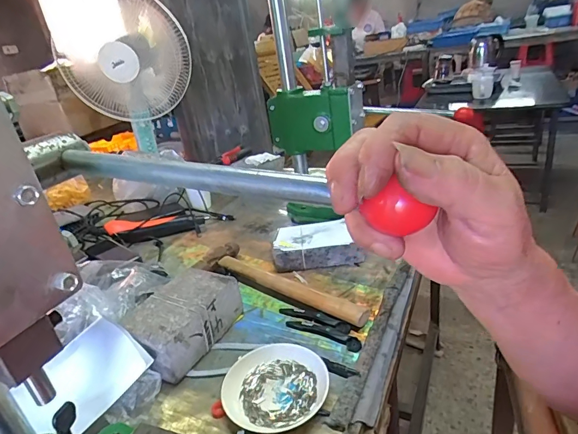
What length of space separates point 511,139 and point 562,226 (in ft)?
2.701

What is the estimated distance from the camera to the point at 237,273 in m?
0.673

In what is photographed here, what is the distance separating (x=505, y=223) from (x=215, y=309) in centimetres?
43.5

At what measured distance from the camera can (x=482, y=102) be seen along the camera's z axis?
1.503m

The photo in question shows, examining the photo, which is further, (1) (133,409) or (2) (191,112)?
(2) (191,112)

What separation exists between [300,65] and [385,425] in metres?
2.615

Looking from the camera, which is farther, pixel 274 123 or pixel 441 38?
pixel 441 38

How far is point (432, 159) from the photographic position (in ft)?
0.529

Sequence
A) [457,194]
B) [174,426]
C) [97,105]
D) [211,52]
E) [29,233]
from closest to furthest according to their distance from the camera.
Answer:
[457,194]
[29,233]
[174,426]
[97,105]
[211,52]

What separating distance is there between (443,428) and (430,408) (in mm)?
51

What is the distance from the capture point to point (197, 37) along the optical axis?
1677 millimetres

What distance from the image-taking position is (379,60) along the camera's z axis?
263.6 cm

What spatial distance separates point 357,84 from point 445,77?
1.211 metres

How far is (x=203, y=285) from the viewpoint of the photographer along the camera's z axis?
1.881 feet

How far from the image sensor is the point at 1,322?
0.209 metres

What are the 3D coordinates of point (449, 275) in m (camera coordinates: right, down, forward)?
(0.085, 0.031, 0.214)

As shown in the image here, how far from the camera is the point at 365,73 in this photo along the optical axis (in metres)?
2.722

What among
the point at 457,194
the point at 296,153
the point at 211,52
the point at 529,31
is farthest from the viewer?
the point at 529,31

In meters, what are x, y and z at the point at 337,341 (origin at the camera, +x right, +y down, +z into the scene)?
(0.062, 0.159, 0.514)

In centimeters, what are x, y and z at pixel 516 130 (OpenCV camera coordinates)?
(124.8, -47.5, 221.3)

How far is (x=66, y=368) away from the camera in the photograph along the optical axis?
451 millimetres

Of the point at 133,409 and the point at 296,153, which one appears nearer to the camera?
the point at 133,409

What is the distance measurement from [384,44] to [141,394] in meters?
2.530
